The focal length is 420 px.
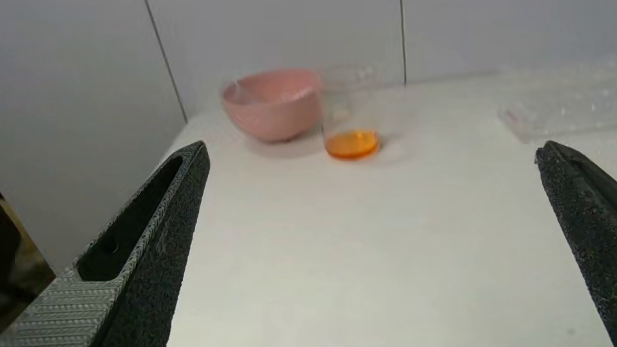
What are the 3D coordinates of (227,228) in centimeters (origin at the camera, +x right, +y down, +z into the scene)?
(-8.6, 5.9, 45.6)

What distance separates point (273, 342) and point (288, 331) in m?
0.01

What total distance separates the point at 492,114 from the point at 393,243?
0.943ft

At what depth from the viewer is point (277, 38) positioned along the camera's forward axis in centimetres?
69.9

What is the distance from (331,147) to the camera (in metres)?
0.55

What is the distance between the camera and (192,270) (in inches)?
16.13

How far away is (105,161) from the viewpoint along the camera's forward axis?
0.84m

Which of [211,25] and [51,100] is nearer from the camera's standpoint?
[211,25]

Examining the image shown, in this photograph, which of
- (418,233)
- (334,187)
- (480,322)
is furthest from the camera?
(334,187)

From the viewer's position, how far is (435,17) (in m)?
0.67

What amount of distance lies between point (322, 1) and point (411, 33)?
6.21 inches

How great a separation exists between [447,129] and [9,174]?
84.6 cm

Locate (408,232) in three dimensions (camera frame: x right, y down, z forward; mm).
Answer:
(97, 57, 398)

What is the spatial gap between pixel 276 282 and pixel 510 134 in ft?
1.14

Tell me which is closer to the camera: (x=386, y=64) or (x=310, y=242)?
(x=310, y=242)

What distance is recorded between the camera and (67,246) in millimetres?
982

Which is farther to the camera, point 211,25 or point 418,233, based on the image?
point 211,25

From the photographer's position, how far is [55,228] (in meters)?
0.95

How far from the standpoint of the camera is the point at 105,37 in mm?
703

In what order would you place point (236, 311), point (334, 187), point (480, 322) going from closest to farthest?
point (480, 322) → point (236, 311) → point (334, 187)

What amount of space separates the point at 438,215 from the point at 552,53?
473 mm

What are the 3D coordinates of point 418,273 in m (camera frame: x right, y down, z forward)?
(0.096, 0.086, 0.352)

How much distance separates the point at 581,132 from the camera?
483mm
